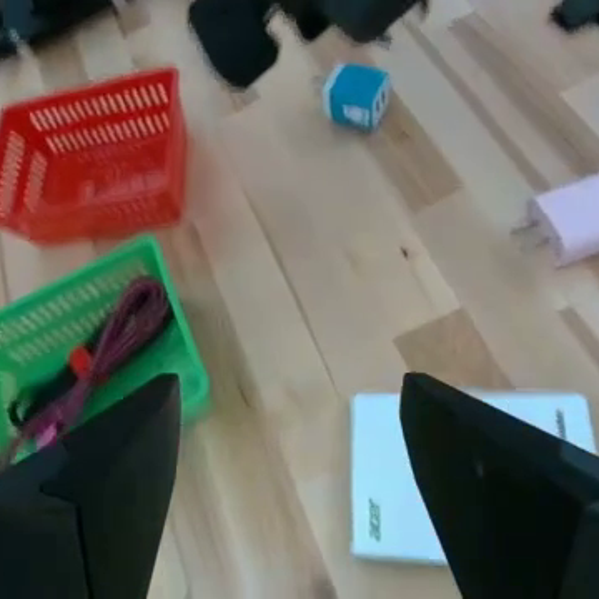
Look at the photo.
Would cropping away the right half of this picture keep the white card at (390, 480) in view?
no

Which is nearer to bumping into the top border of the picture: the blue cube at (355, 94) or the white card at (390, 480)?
the blue cube

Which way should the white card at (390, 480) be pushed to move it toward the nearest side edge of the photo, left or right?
right

